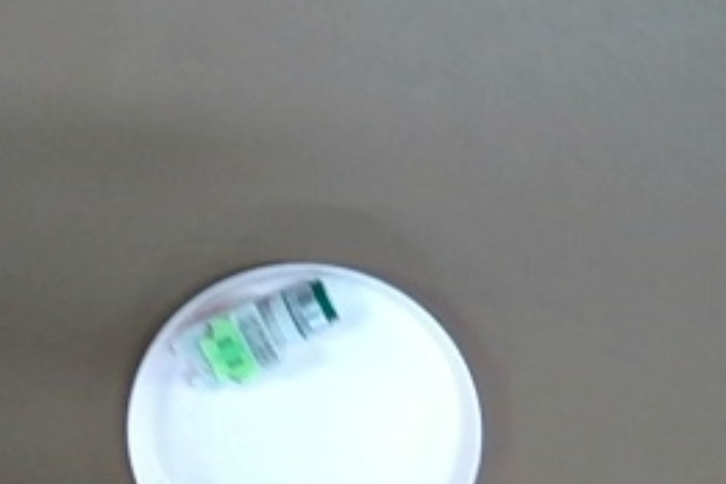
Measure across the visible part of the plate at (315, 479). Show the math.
Physical size ≈ 18.4 cm
Edge pixels: (129, 432), (479, 432)
Apparent size = 479 - 129 = 350 px
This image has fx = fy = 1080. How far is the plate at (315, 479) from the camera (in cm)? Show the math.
Distance = focal length * physical size / apparent size = 1080 * 18.4 / 350 = 56.8 cm
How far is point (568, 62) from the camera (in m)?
0.533
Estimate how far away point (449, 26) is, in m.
0.532
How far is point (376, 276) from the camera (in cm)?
56.1
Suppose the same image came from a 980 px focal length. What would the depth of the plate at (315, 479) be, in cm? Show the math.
Distance = focal length * physical size / apparent size = 980 * 18.4 / 350 = 51.5 cm
